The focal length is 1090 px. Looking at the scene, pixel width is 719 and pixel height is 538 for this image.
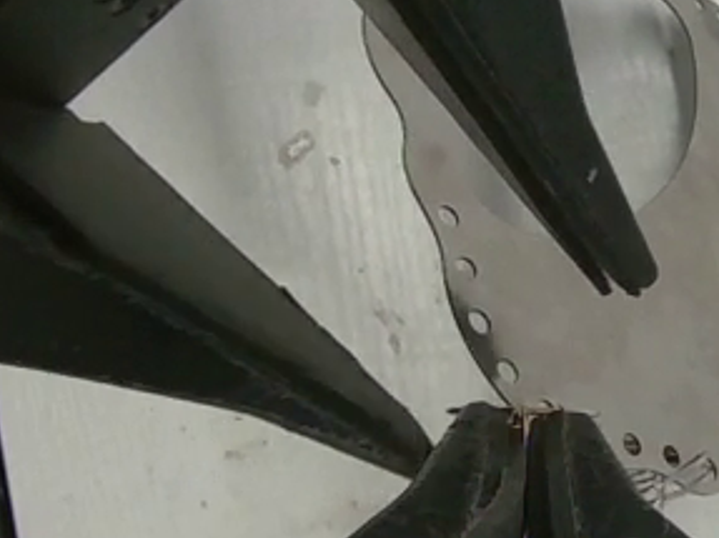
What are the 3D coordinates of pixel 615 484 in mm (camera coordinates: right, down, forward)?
(25, 21, 104)

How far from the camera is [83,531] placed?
1.140ft

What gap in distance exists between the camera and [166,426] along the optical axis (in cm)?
34.0

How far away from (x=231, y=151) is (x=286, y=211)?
0.025m

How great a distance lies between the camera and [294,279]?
32.9cm

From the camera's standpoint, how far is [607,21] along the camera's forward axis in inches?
11.89

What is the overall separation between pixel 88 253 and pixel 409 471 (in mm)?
63

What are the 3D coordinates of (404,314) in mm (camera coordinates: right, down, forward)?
(14, 13, 320)

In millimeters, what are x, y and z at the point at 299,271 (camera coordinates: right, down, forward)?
(-16, 1, 329)

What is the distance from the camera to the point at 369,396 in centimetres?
15.7

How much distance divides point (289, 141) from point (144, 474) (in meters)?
0.110

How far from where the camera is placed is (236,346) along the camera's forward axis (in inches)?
5.28

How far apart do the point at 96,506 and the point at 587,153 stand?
0.249 meters

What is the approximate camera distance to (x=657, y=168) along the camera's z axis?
11.96 inches

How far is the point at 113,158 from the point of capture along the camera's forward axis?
0.153 m

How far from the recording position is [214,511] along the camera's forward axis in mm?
336

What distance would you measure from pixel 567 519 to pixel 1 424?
0.952 ft
